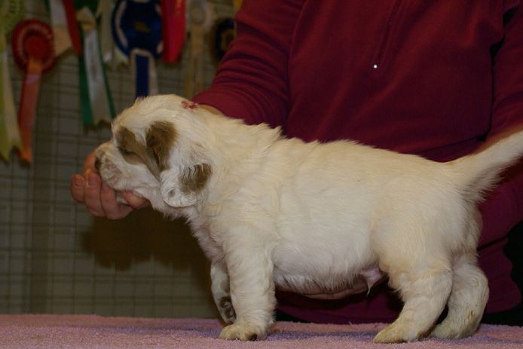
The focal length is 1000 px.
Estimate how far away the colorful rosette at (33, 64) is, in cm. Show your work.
Opposite edges: (21, 21), (31, 161)
Actual size ≈ 30.3 cm
Size in pixels = √((31 − 21)² + (161 − 21)²) = 140 px
Distance from the camera = focal length × actual size / size in pixels = 1000 × 30.3 / 140 = 216.4 cm
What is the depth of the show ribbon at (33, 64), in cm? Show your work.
Opposite edges: (21, 21), (31, 162)
Actual size ≈ 30.5 cm
Size in pixels = √((31 − 21)² + (162 − 21)²) = 141 px
Distance from the camera = focal length × actual size / size in pixels = 1000 × 30.5 / 141 = 216.3 cm
